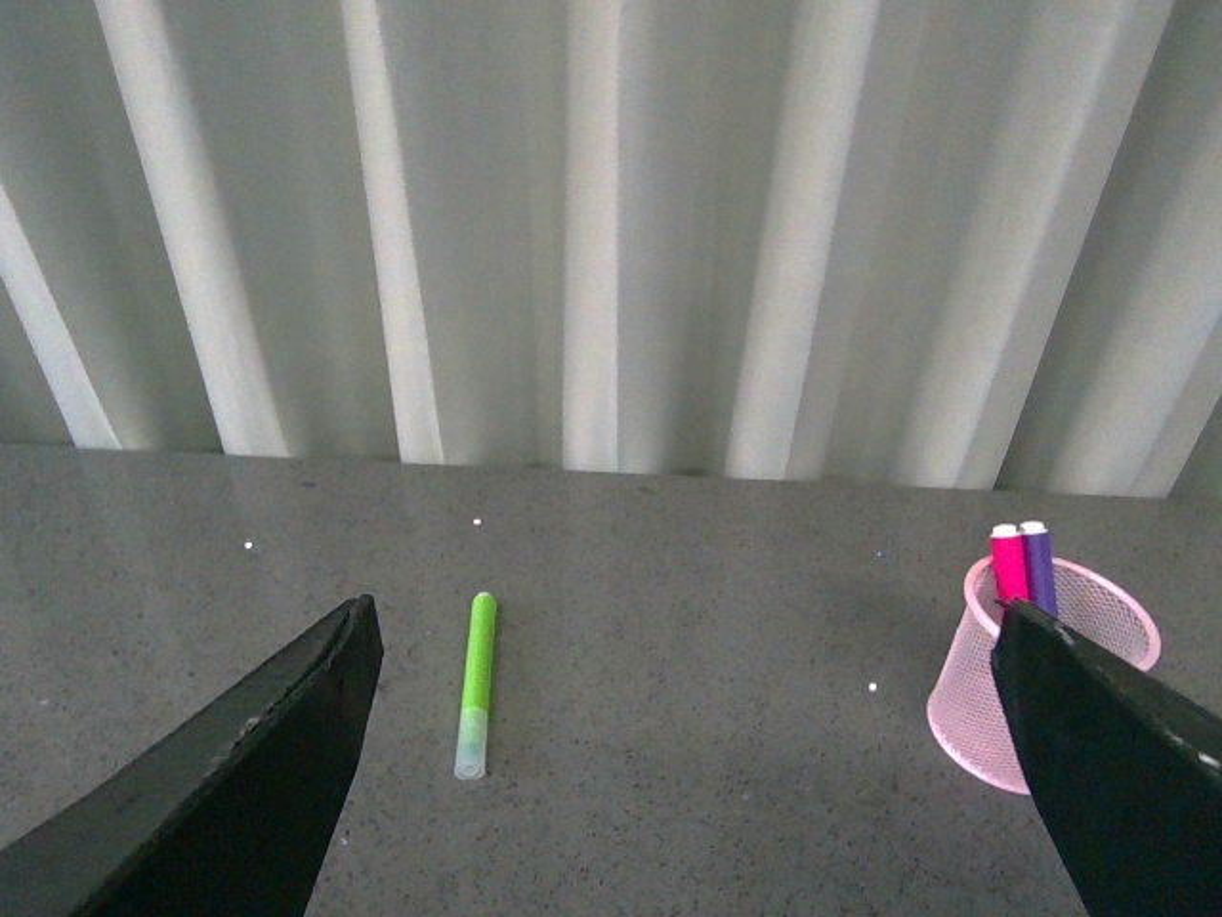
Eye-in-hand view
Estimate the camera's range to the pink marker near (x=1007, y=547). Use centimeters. Depth: 38.0 centimeters.
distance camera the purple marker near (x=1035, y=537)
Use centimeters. The camera is 37.5 centimeters from the purple marker near (x=1035, y=537).
